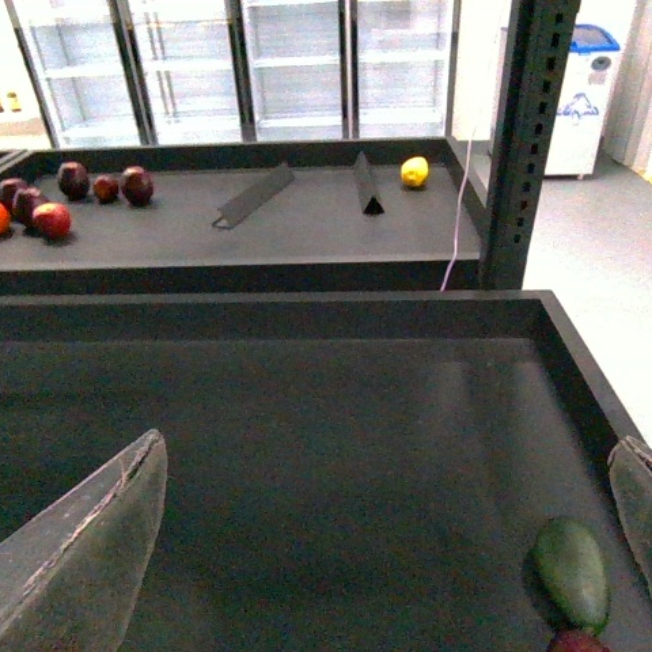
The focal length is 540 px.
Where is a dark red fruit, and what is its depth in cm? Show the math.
Position in the image: (74, 179)
Edges: (73, 162), (73, 200)
Apparent span = 200 - 162 = 38 px
True span: about 9.4 cm
Distance = focal length * true span / apparent span = 540 * 9.4 / 38 = 133.6 cm
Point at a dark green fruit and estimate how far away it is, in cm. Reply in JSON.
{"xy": [568, 557], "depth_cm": 46.4}
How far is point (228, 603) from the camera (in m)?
0.480
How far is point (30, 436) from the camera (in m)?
0.663
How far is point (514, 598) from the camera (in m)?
0.474
